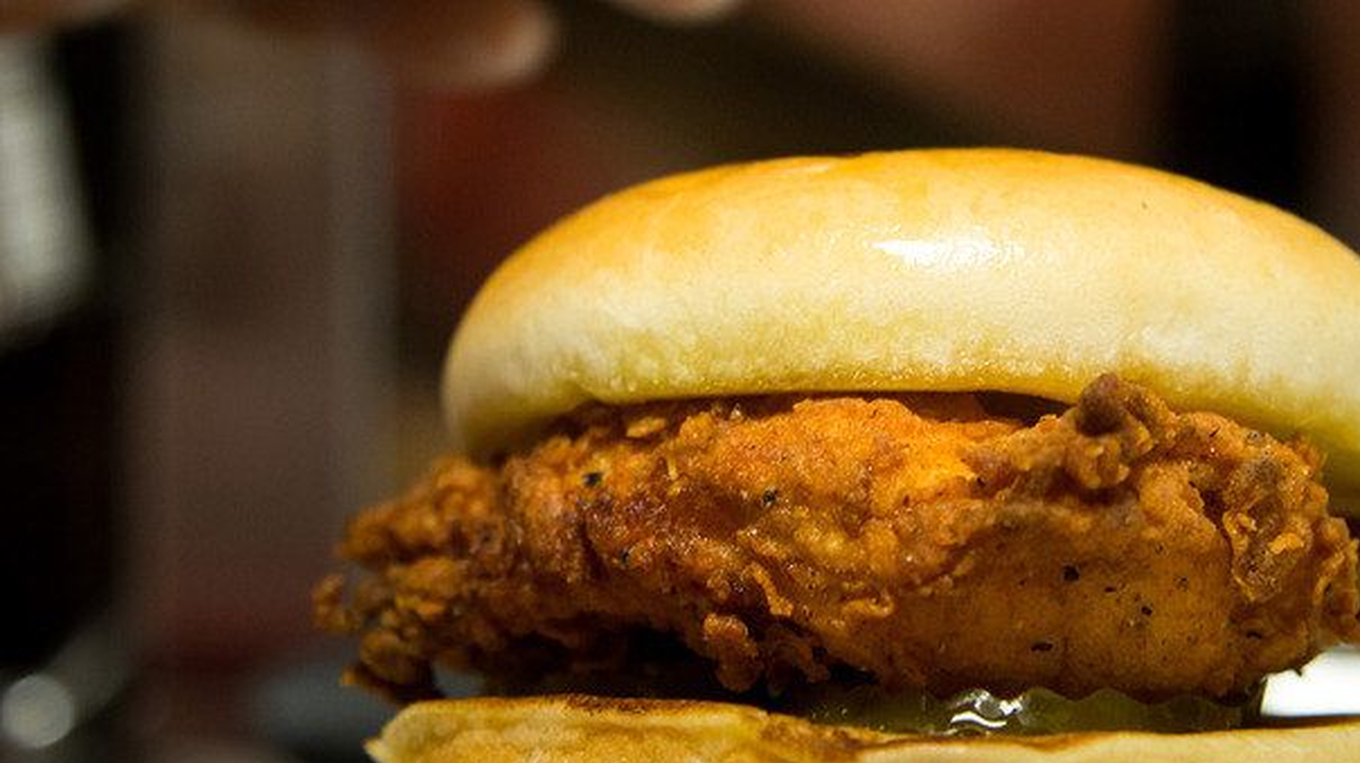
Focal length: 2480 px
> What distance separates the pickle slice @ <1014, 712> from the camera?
0.252 metres
